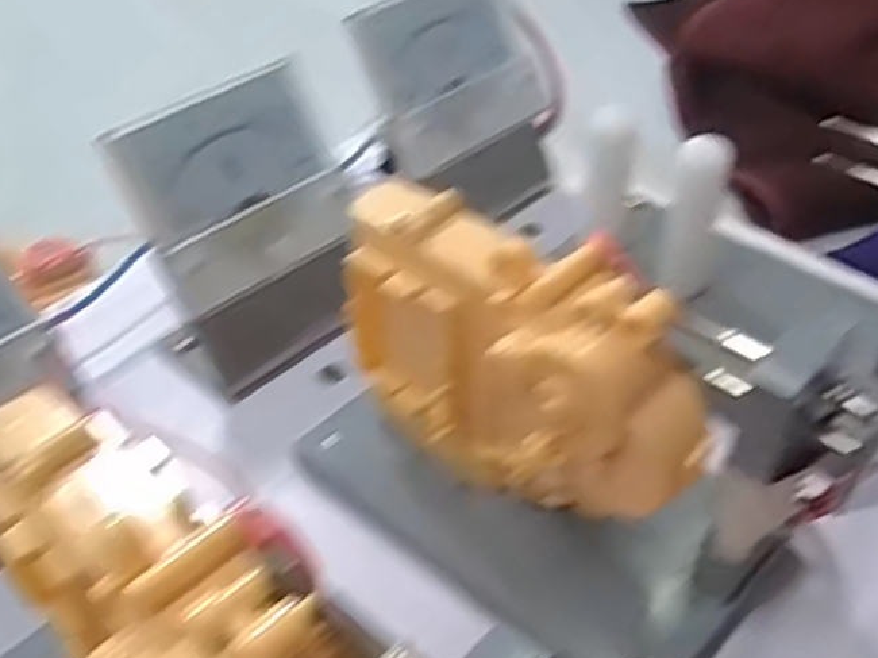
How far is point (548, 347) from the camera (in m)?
0.212
